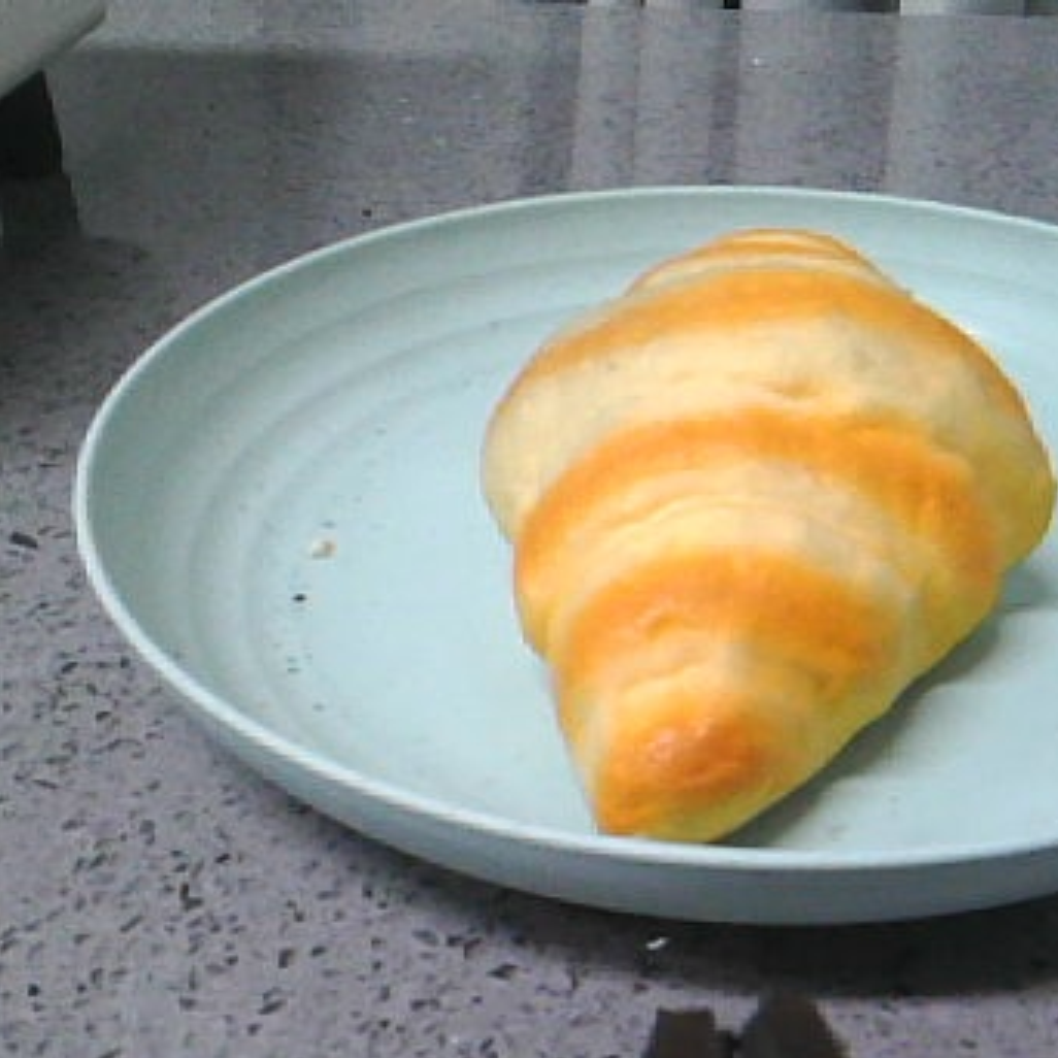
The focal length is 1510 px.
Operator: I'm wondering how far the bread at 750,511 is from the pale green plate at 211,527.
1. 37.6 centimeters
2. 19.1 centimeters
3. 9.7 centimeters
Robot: 3
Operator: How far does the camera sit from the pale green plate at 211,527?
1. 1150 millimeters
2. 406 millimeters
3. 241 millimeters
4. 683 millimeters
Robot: 3
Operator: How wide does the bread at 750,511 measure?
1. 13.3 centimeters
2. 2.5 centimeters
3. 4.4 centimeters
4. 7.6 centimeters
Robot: 4
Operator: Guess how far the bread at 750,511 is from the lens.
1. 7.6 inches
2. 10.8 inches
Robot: 1
